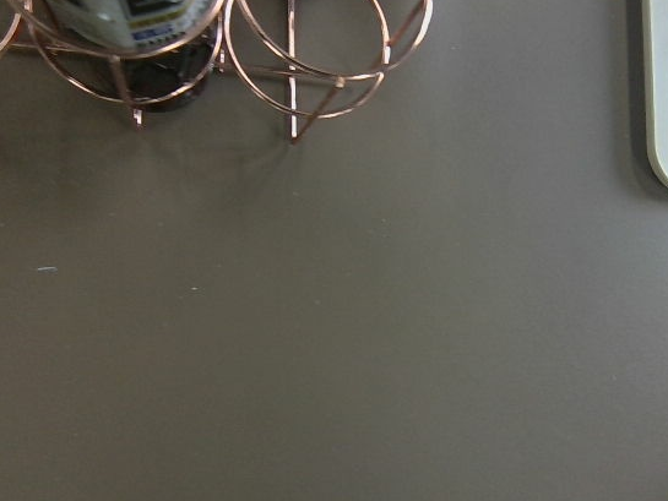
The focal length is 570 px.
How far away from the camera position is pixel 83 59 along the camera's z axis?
32.3cm

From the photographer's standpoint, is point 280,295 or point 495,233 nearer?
point 280,295

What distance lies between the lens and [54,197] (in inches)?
12.53

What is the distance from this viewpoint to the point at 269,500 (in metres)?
0.338

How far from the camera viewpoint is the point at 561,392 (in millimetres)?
392

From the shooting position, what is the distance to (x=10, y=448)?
0.306 metres

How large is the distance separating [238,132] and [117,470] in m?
0.204

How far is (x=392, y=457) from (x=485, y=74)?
264 mm

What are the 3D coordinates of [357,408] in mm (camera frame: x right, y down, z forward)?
(15, 98, 355)

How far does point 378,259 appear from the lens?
364 millimetres

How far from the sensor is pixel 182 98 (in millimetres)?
307

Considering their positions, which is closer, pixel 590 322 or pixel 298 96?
pixel 298 96

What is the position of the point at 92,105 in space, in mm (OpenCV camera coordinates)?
(-137, -82, 326)

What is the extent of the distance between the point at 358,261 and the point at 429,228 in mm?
54

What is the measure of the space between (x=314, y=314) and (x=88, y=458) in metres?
0.146

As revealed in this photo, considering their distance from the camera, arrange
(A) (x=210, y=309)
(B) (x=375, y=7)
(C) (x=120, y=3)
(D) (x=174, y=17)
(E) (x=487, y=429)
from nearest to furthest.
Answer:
1. (C) (x=120, y=3)
2. (D) (x=174, y=17)
3. (B) (x=375, y=7)
4. (A) (x=210, y=309)
5. (E) (x=487, y=429)

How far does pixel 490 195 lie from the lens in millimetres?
387

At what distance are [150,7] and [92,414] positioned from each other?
224 mm

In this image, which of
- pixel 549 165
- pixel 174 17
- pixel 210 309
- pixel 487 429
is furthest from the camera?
pixel 549 165

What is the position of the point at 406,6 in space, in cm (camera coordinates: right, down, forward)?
(4.9, -16.4, 37.9)

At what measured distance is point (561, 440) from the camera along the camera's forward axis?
1.277 ft

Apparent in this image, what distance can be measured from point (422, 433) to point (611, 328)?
160 mm

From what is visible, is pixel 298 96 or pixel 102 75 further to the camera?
pixel 298 96
